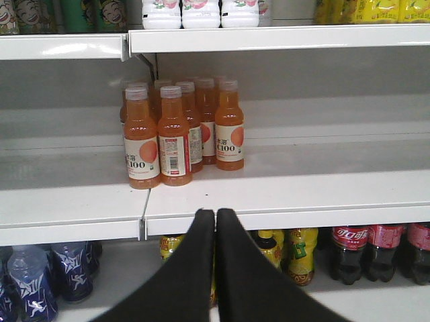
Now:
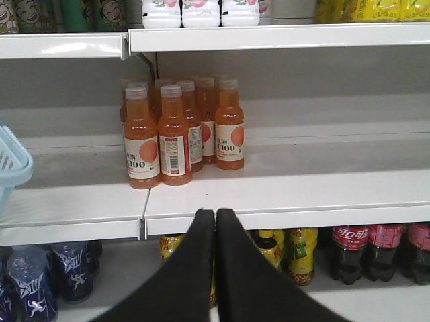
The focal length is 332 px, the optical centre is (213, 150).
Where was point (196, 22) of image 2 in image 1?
[196, 23]
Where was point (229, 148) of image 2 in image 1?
[229, 149]
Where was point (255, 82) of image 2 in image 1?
[255, 82]
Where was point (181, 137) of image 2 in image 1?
[181, 137]
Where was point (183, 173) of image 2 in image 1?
[183, 173]
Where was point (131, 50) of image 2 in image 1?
[131, 51]
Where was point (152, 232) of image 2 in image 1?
[153, 232]
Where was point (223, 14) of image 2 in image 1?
[223, 15]
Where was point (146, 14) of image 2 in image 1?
[146, 15]
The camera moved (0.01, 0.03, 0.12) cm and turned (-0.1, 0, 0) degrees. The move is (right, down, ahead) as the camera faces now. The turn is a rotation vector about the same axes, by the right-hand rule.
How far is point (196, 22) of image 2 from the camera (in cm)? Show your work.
Same point in image 1: (196, 23)
Lens distortion: small
With the camera's turn undone = (196, 23) rotated by (0.1, 0, 0) degrees = (196, 22)
Disparity in x = 196 - 196 = 0 px, too small to triangulate
Estimated depth: about 54.2 cm
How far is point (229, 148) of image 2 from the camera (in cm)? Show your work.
Same point in image 1: (229, 149)
Lens distortion: small
With the camera's turn undone = (229, 149) rotated by (0.1, 0, 0) degrees = (229, 148)
Disparity in x = 229 - 229 = 0 px, too small to triangulate
Estimated depth: about 72.7 cm
